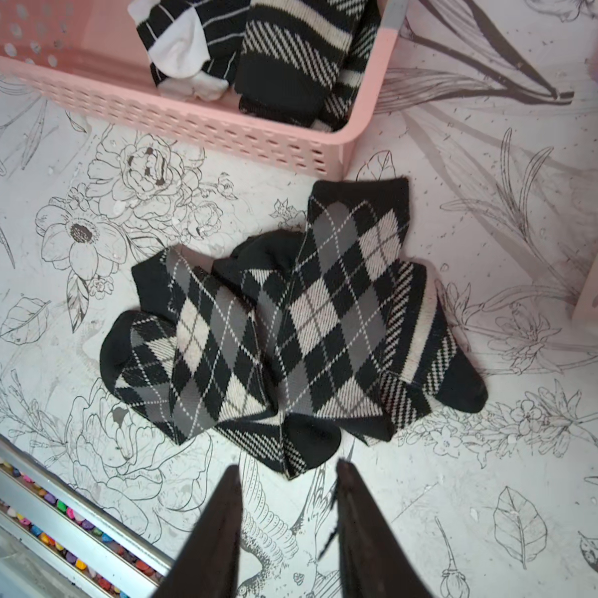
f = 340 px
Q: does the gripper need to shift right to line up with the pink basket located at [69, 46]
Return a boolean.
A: false
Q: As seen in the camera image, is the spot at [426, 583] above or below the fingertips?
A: below
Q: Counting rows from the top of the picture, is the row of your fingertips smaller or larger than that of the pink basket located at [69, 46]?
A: larger
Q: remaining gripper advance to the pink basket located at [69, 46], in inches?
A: 11.5 in
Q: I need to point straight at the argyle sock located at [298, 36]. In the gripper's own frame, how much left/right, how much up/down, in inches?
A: right by 0.2 in, then up by 5.2 in
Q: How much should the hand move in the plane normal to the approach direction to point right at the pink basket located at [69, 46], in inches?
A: left by 7.8 in, then up by 5.4 in
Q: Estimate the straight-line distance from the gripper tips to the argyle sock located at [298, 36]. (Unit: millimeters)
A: 247 mm
